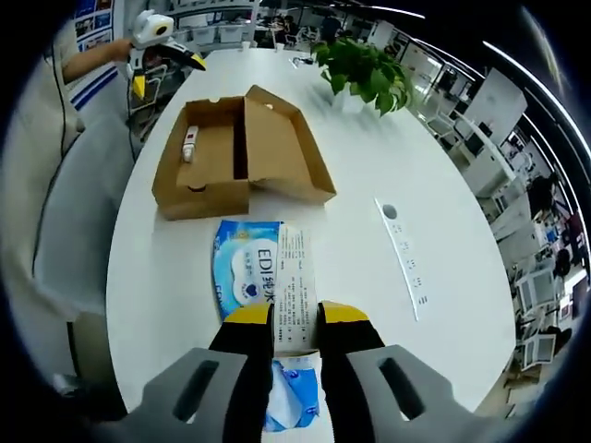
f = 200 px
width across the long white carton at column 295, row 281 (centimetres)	2.6
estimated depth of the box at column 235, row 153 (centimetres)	40.8
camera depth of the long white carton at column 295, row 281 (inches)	4.9
